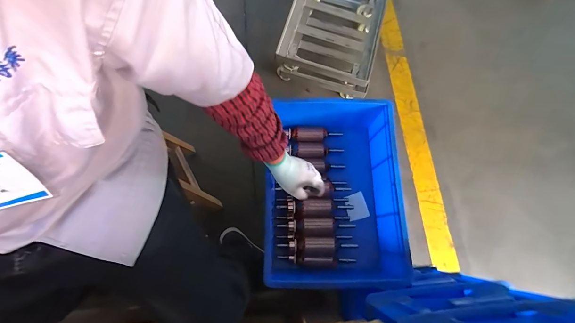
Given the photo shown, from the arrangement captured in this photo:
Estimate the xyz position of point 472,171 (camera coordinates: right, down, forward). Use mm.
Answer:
(834, 44, 1210)

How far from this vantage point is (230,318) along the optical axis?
1.614ft

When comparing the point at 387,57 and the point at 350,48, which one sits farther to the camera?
the point at 387,57

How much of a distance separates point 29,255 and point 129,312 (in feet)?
1.968

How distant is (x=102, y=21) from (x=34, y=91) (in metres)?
0.067

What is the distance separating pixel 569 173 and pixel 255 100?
1.403 meters

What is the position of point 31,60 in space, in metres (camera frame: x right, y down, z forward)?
(-0.150, -0.059, 0.157)

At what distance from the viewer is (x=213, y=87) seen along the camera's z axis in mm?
307

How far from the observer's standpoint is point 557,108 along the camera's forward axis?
1176mm

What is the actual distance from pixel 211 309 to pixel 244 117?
1.172 feet

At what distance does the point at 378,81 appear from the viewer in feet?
4.276

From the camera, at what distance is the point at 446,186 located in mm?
1213

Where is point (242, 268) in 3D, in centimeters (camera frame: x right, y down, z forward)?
(-10.4, 24.5, 61.2)

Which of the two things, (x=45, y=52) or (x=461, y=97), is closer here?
(x=45, y=52)

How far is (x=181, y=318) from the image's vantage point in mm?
467

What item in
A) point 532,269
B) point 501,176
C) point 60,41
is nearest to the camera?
point 60,41

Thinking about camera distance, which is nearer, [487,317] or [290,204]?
[487,317]

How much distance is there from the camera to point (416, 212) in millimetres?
1115

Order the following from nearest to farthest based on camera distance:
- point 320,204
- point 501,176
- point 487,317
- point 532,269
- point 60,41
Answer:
point 60,41 → point 487,317 → point 320,204 → point 532,269 → point 501,176

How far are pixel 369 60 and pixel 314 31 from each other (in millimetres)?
258

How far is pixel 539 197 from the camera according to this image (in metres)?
1.113

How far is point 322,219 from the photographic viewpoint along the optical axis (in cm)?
74.4

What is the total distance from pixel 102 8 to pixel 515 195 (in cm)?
147.2
